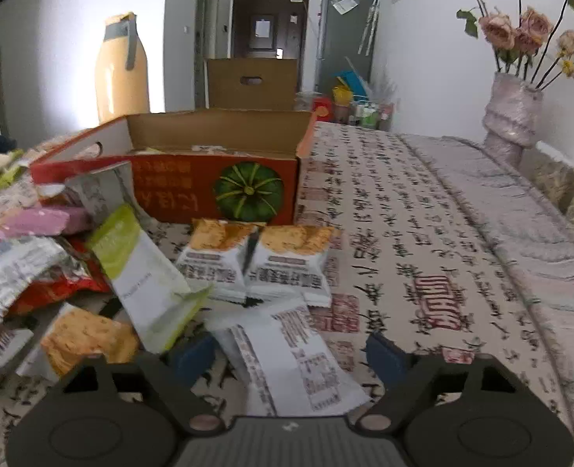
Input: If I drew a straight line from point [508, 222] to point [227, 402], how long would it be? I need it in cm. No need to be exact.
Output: 39cm
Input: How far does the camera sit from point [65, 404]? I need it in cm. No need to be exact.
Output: 5cm
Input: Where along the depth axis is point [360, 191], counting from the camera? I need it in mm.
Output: 346mm
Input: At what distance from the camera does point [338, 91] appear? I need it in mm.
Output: 2477mm
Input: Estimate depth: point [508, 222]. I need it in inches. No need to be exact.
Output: 12in
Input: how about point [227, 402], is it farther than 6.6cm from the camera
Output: Yes
